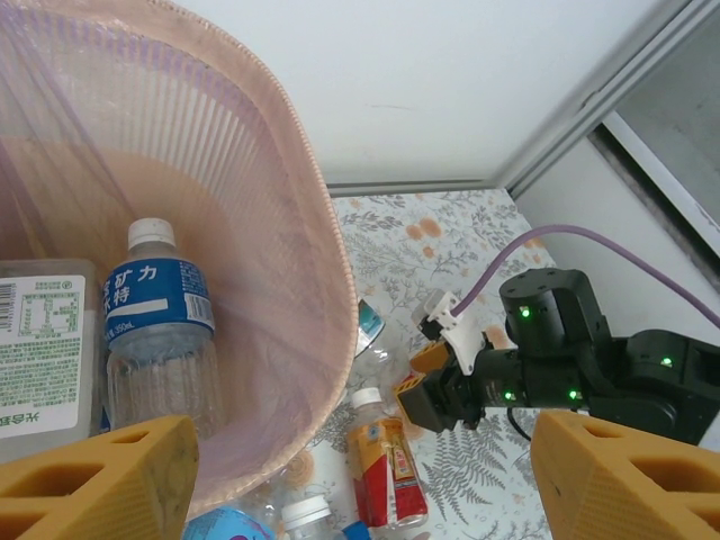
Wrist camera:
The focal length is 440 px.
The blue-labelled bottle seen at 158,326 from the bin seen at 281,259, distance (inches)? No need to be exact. 4
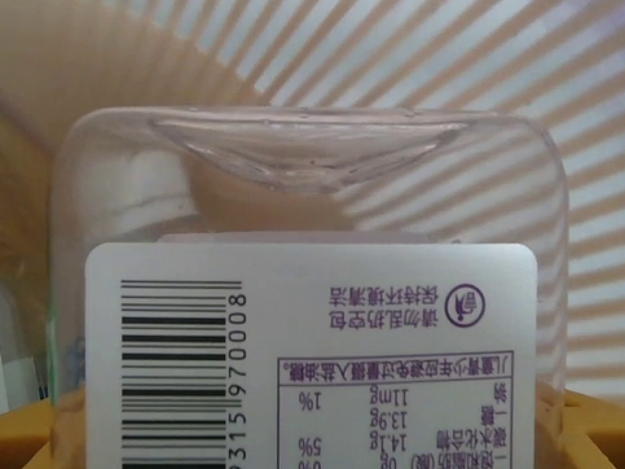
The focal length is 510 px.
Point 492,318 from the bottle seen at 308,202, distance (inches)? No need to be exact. 1
